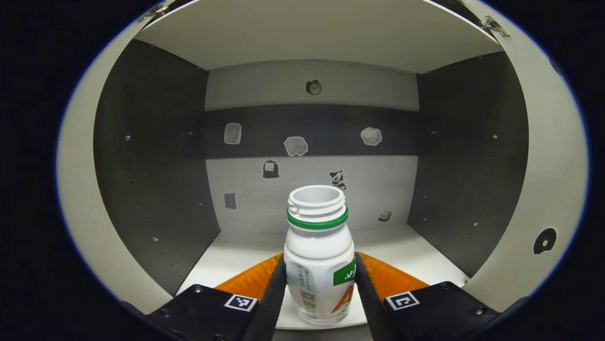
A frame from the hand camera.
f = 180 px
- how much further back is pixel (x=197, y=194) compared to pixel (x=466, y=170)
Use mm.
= 116
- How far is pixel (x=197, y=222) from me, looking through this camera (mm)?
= 305
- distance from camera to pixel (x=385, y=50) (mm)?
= 233
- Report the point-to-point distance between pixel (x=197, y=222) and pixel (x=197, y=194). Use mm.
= 65
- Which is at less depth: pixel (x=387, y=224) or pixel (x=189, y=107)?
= pixel (x=189, y=107)
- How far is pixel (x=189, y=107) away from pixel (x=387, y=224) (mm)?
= 555
